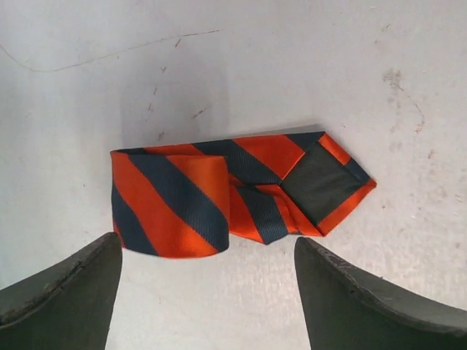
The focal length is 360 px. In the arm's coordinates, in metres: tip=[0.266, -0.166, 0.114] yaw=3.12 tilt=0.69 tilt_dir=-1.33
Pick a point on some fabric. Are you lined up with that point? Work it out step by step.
Fabric: at (263, 188)
Where the gripper would land if it went straight down: (226, 211)
Gap right in the picture ≈ 0.018 m
Gap up in the picture ≈ 0.006 m
Picture right, in the arm's axes = (cos(yaw), sin(yaw)) = (cos(3.12), sin(3.12)) = (-1.000, 0.022)
Picture up, in the arm's axes = (-sin(yaw), cos(yaw)) = (-0.022, -1.000)
Move = gap right × picture right + gap up × picture up = 0.018 × (-1.000, 0.022) + 0.006 × (-0.022, -1.000) = (-0.018, -0.006) m
Target = tip + move = (0.266, -0.166) + (-0.018, -0.006) = (0.248, -0.172) m
Length of the move = √((-0.018)² + (-0.006)²) = 0.019 m
Lined up (within 0.02 m)? 0.019 < 0.02, so yes
